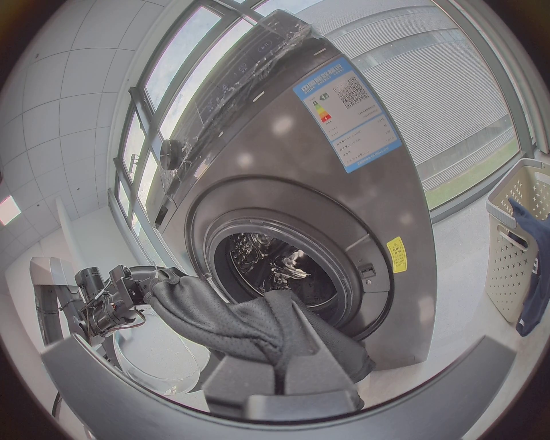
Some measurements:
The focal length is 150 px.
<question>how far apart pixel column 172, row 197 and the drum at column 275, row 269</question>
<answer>Approximately 20.5 inches</answer>
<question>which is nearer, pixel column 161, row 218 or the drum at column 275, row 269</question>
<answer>Pixel column 161, row 218</answer>
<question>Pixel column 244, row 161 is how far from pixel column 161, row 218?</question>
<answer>Approximately 12.8 inches</answer>
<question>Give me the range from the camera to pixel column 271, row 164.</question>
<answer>Approximately 7.0 inches</answer>
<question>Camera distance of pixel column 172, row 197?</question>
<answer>Approximately 11.2 inches</answer>
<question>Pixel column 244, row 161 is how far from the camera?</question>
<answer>Approximately 7.4 inches</answer>
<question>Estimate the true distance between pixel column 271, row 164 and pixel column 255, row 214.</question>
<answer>Approximately 3.3 inches</answer>
